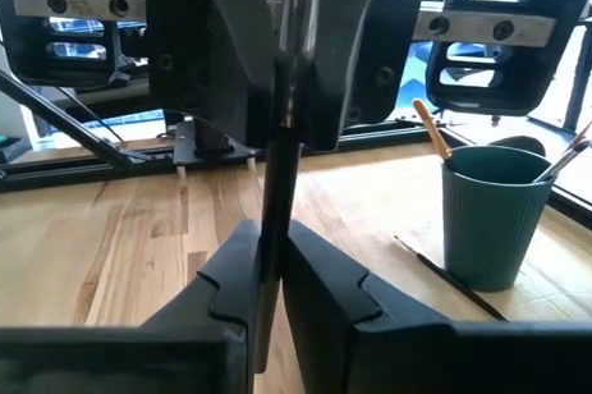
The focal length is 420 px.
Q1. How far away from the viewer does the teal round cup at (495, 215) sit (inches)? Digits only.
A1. 12.4

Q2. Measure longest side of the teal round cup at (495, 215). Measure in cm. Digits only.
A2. 12.3

